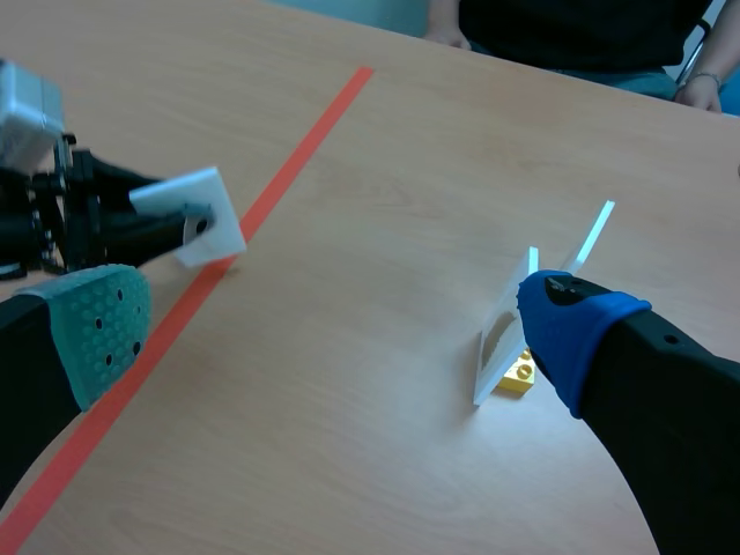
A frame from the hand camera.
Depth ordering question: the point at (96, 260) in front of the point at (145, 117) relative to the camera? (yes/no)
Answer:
yes
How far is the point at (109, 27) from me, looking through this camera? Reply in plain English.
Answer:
The point at (109, 27) sits 60.3 centimeters from the camera.
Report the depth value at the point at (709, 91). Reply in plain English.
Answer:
The image puts the point at (709, 91) at a depth of 69.5 centimeters.
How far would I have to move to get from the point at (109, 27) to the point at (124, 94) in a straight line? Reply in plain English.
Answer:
distance from the point at (109, 27) to the point at (124, 94) is roughly 15.9 centimeters
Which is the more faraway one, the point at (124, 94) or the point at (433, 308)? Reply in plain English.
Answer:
Given the point at (124, 94) and the point at (433, 308), the farther one from the lens is the point at (124, 94).
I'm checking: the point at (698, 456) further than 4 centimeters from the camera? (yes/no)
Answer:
yes
